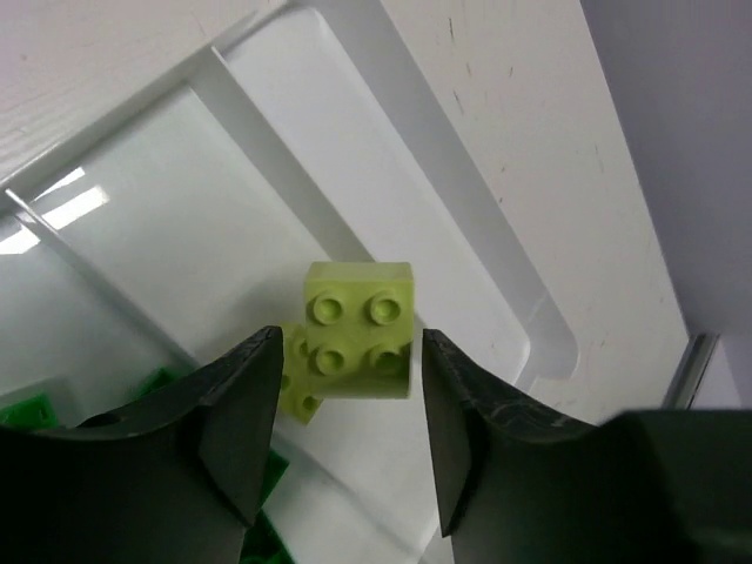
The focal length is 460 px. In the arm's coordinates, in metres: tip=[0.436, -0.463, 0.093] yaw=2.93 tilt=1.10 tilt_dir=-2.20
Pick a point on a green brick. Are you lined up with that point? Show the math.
Green brick: at (358, 302)
Spot straight below the gripper: (350, 338)
Gap right in the image ~ -0.005 m
Gap up in the image ~ 0.011 m
Image right, in the arm's axes = (cos(yaw), sin(yaw)) = (cos(2.93), sin(2.93)) = (-0.978, 0.210)
Image up, in the arm's axes = (-sin(yaw), cos(yaw)) = (-0.210, -0.978)
Move = gap right * image right + gap up * image up = -0.005 * (-0.978, 0.210) + 0.011 * (-0.210, -0.978) = (0.003, -0.012) m
New position = tip + move = (0.436, -0.463) + (0.003, -0.012) = (0.439, -0.475) m
Length of the move = sqrt(0.003**2 + (-0.012)**2) = 0.012 m
Lined up (within 0.02 m)? 0.012 < 0.02, so yes
